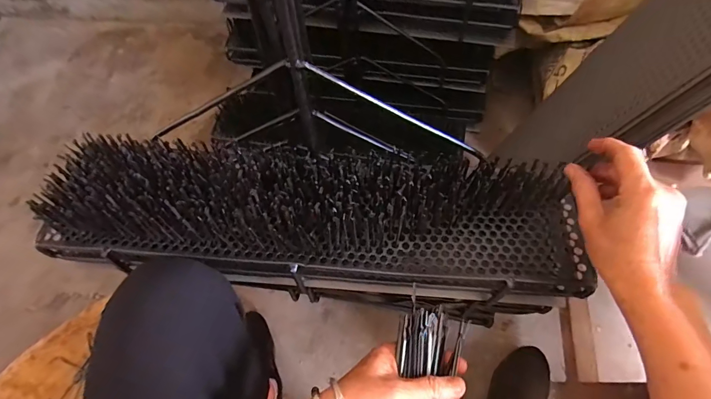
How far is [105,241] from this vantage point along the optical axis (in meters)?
0.409

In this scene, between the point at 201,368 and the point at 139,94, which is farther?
the point at 139,94

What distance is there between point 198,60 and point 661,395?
1.315 m

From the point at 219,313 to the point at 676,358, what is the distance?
1.233 feet

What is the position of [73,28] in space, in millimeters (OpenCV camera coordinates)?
(-932, -567, 1196)

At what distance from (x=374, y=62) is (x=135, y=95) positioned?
2.492 feet

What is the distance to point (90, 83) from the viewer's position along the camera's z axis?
3.820 ft

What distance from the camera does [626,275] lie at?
0.917 feet

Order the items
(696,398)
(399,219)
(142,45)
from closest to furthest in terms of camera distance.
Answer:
(696,398) → (399,219) → (142,45)

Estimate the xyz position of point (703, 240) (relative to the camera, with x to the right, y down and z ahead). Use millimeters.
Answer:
(791, 94, 821)

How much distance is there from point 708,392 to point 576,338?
471 millimetres

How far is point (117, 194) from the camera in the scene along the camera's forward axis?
1.269 feet

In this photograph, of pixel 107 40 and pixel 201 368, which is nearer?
pixel 201 368

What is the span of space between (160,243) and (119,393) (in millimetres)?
149

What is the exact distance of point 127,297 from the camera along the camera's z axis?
1.131 ft

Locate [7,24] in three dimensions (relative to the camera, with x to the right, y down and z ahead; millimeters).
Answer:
(-1259, -634, 1306)

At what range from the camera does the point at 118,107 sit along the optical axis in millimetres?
1070

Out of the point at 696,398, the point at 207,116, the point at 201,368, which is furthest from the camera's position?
the point at 207,116

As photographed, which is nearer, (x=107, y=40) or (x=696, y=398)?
(x=696, y=398)

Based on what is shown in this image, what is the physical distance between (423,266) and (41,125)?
1263 millimetres

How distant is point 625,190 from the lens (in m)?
0.284

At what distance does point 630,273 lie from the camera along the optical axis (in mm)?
277

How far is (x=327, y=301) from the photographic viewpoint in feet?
2.577
